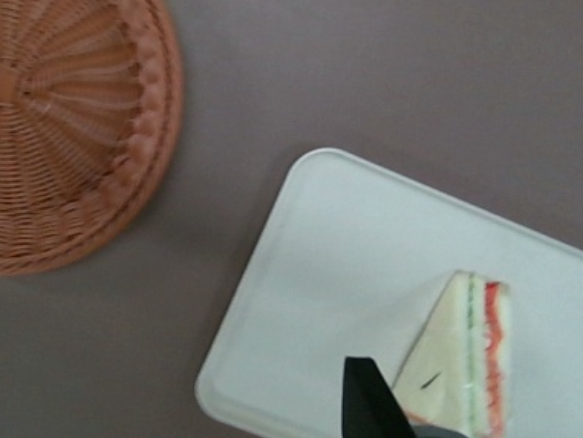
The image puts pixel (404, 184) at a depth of 520 mm.
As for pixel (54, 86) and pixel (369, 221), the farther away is pixel (369, 221).
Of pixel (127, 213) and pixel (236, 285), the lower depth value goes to pixel (127, 213).
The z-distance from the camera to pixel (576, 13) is 503 mm.
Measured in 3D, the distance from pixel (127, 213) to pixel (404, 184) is 235 mm.
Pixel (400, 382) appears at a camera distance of 564 mm.
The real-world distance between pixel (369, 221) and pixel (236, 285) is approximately 128 mm.
